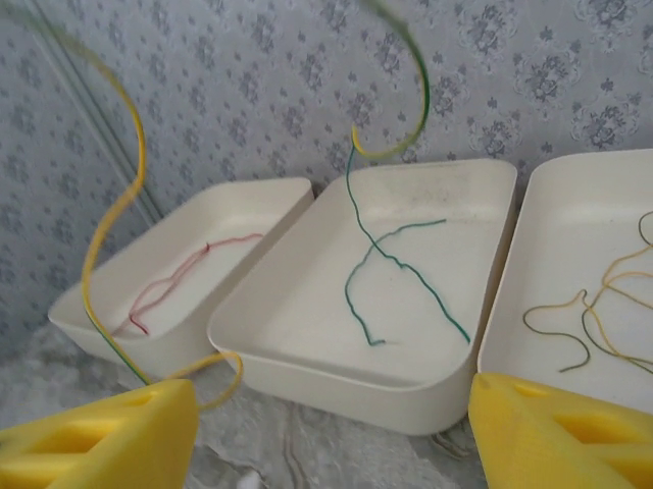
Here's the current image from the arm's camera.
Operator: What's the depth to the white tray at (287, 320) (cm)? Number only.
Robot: 47.6
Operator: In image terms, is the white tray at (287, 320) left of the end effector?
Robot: yes
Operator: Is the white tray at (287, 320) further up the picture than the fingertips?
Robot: yes
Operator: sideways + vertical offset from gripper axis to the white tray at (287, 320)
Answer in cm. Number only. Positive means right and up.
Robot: -4.8, -21.3
